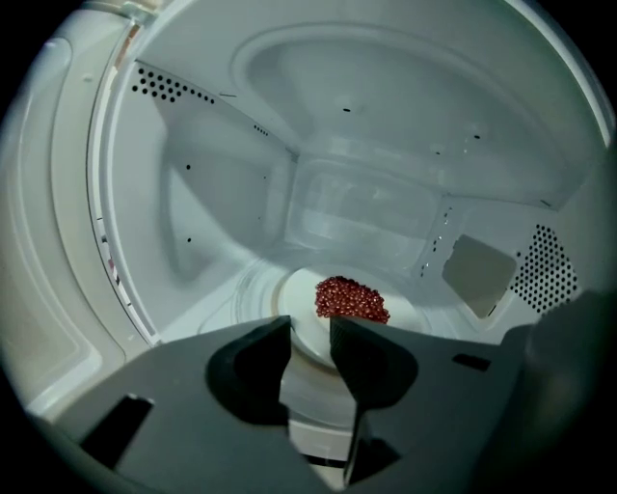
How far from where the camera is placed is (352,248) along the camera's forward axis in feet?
0.91

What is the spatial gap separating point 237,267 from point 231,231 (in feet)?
0.15

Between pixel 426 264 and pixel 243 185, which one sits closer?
pixel 243 185

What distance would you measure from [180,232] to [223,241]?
0.05 metres

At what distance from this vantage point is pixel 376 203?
234mm

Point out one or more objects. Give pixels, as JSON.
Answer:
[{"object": "white microwave", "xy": [367, 115]}, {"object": "round white plate", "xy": [300, 299]}]

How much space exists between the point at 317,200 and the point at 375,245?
0.14 metres

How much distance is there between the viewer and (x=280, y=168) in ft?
0.66

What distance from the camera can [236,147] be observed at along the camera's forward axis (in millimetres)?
116

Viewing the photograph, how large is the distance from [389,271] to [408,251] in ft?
0.18

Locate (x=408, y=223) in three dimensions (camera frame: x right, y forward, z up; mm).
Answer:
(179, 235, 37)

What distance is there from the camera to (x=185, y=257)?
100mm

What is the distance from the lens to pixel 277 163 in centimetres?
19.0

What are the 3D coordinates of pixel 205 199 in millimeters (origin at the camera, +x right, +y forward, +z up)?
(-91, 108, 39)

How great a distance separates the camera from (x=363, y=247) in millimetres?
272

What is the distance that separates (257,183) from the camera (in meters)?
0.17

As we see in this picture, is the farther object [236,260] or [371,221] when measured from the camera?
[371,221]
